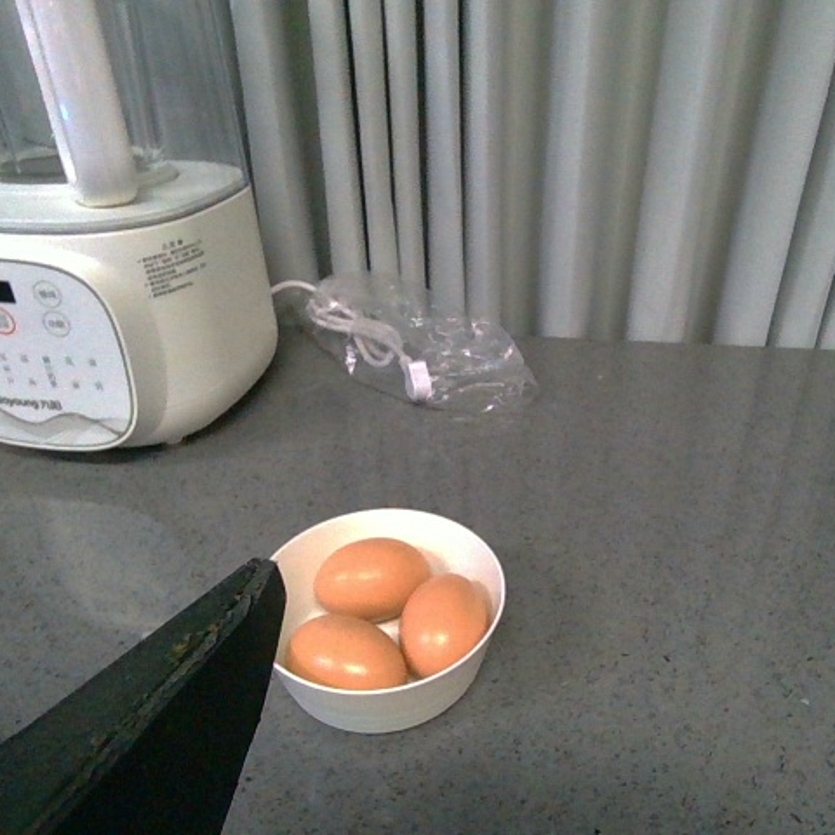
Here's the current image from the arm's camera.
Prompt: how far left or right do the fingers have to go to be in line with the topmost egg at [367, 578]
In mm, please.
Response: Left 72 millimetres.

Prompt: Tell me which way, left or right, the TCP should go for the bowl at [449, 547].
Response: Left.

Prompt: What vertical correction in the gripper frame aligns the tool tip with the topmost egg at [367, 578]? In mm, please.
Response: Down 168 millimetres.

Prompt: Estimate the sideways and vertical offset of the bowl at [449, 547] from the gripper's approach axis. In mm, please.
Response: Left 33 millimetres and down 170 millimetres.

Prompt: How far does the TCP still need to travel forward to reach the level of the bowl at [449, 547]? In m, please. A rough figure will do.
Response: 0.21 metres.

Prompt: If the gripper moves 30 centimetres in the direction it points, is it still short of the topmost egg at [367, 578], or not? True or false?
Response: False.

